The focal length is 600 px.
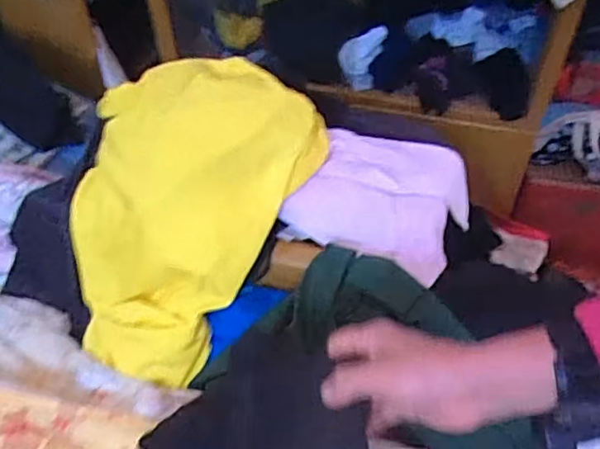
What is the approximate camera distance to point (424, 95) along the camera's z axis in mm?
1285

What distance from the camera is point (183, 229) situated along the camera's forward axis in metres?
0.735

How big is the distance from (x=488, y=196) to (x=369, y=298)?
0.781 metres

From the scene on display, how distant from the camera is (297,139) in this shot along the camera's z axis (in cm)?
78.6

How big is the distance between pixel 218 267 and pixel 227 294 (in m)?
0.036

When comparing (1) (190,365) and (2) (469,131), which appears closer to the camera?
(1) (190,365)

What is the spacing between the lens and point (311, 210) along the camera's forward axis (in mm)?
770

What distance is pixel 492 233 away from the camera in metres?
1.431

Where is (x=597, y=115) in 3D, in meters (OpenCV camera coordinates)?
(0.651, -0.239, 1.302)

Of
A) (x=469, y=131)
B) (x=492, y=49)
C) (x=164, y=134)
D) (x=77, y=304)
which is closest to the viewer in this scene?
(x=164, y=134)

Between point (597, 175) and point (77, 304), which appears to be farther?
point (597, 175)

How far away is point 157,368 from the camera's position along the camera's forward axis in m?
0.747

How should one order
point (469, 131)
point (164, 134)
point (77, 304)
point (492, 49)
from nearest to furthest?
point (164, 134)
point (77, 304)
point (469, 131)
point (492, 49)

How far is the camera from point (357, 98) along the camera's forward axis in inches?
51.44

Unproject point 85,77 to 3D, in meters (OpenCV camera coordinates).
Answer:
(-0.436, -0.298, 1.213)

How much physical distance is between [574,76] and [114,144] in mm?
1117

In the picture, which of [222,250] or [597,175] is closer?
[222,250]

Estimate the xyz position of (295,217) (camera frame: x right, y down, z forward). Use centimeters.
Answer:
(-0.6, -0.9, 76.9)

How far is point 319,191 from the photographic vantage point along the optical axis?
2.510 ft

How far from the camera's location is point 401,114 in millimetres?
1300

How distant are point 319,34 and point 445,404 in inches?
44.23

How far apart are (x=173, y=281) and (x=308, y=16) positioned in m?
0.830

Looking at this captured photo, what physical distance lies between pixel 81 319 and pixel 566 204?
3.657 ft
